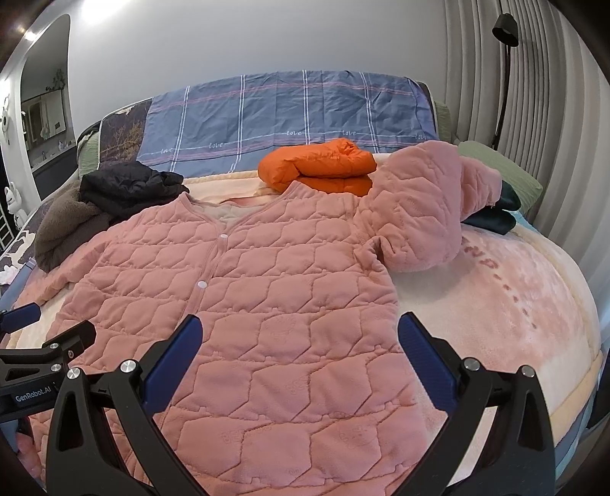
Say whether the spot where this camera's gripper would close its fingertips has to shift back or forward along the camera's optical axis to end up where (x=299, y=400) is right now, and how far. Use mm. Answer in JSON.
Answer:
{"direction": "forward", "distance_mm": 28}

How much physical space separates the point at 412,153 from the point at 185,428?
1.220 feet

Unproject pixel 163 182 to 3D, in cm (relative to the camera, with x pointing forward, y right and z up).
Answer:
(49.8, -34.1, 16.6)

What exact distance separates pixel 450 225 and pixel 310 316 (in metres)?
0.20

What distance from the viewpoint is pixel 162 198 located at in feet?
1.59

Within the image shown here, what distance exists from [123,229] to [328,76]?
1.11 m

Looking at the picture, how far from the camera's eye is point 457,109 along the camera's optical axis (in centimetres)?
104.7

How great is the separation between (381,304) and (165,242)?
12.89 inches

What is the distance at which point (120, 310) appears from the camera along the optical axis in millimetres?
224

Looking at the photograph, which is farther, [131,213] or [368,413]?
[131,213]

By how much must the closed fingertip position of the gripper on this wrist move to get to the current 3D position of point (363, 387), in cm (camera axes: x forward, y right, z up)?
(2.6, 4.7, -7.1)

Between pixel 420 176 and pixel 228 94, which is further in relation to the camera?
pixel 228 94

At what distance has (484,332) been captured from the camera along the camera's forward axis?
0.613ft

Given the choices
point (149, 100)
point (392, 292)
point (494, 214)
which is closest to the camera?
point (392, 292)

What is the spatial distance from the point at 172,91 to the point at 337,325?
137.6cm

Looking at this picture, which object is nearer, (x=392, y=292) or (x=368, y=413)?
(x=368, y=413)

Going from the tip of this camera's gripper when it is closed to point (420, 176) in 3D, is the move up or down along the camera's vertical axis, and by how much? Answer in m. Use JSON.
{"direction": "up", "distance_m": 0.123}

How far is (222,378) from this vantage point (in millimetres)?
172

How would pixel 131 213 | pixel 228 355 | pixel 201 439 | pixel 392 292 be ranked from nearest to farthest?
pixel 201 439 < pixel 228 355 < pixel 392 292 < pixel 131 213

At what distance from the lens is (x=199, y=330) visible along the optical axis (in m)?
0.10

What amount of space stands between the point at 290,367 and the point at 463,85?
163.8 cm

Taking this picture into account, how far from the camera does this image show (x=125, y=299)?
0.24 meters

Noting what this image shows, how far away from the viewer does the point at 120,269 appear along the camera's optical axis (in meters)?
0.28

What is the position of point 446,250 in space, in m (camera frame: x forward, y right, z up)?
(0.240, 0.172, -0.002)

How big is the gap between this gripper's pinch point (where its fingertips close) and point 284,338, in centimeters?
9.1

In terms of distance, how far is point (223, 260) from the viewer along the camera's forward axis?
30.4 cm

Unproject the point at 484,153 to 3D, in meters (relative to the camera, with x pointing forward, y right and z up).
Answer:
(0.765, 0.842, 0.437)
